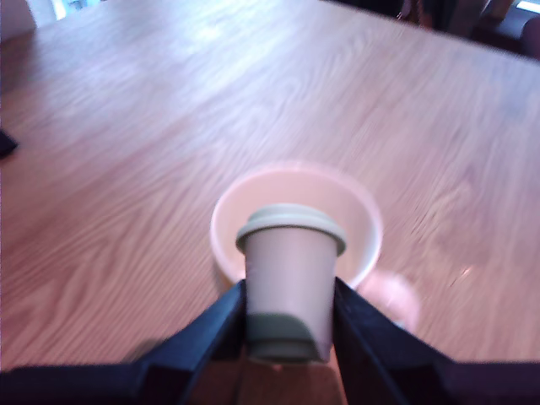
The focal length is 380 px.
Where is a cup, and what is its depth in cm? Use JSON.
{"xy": [291, 244], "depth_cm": 10.7}
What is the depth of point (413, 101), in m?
0.394
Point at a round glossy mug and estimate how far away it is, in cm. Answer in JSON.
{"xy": [315, 186], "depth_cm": 21.5}
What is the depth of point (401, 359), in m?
0.080
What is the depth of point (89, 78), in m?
0.401
